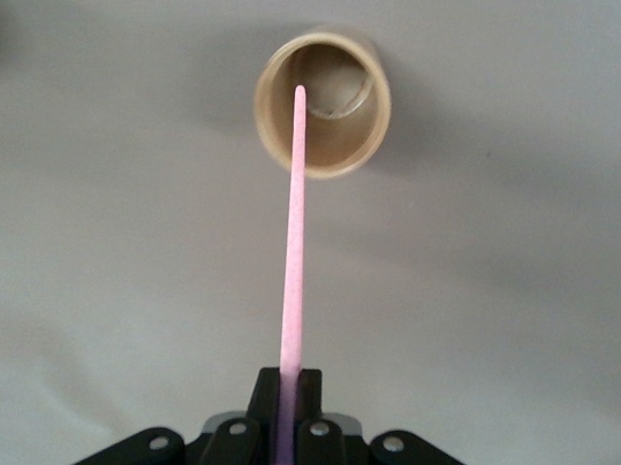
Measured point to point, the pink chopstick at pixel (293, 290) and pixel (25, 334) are 509 mm apart.
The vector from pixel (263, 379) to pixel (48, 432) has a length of 631 mm.
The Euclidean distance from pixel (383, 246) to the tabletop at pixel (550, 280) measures 172 mm.
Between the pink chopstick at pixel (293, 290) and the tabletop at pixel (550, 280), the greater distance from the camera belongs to the tabletop.
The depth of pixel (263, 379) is 148 mm.
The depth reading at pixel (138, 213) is 443 mm.
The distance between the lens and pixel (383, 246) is 437 mm.
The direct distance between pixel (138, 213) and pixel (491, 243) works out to 345 mm.
